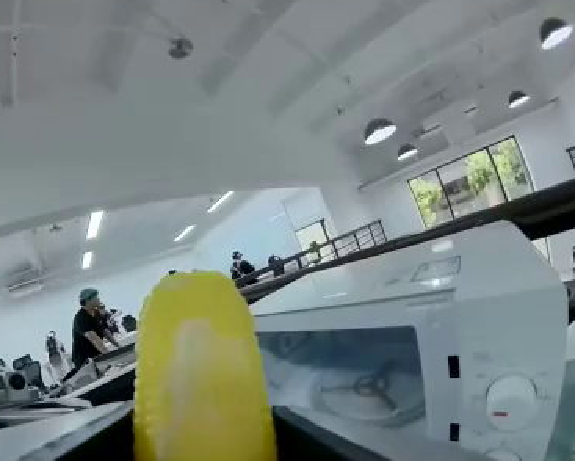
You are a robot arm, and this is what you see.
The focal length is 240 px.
the surface at (63, 123) depth from viewpoint (inches) ... 61.1
distant one of the surface at (378, 403), the surface at (127, 104) ... surface at (127, 104)
the corn depth (inches) ... 2.0
